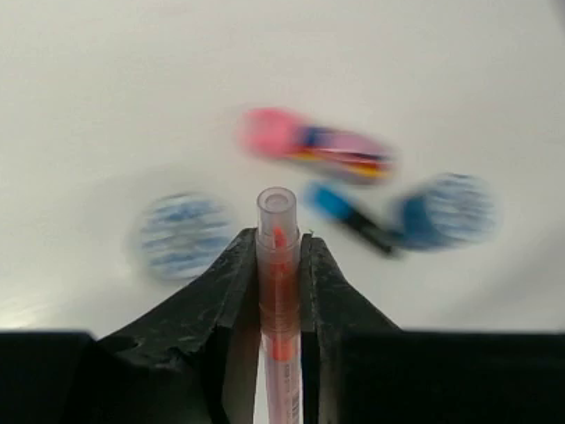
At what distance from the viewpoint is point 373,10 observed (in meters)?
0.568

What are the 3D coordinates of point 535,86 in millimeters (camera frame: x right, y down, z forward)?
(301, -149, 631)

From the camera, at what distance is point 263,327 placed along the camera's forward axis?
13.7 centimetres

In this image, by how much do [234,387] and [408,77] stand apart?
52.0 cm

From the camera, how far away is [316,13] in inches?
21.36

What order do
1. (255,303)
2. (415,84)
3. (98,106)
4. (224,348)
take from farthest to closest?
(415,84), (98,106), (255,303), (224,348)

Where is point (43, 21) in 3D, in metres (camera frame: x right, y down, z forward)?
(-0.197, -0.158, 0.449)

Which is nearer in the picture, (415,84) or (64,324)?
(64,324)

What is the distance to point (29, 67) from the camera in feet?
1.439

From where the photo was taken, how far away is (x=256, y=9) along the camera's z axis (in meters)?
0.520

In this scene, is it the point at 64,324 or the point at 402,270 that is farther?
the point at 402,270

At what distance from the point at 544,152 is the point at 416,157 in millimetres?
179

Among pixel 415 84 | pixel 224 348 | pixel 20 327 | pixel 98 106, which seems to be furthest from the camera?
pixel 415 84

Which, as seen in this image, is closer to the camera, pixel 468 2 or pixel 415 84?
pixel 415 84

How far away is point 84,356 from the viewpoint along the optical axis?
41mm

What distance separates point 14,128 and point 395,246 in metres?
0.343

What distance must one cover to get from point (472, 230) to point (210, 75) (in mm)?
270

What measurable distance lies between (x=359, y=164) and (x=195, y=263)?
0.599ft

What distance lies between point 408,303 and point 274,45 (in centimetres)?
27.7

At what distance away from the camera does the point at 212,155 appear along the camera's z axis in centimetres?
47.7

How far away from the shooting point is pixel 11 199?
1.367 feet

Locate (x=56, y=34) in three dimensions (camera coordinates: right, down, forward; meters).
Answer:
(-0.187, -0.148, 0.451)

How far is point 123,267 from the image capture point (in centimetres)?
43.5
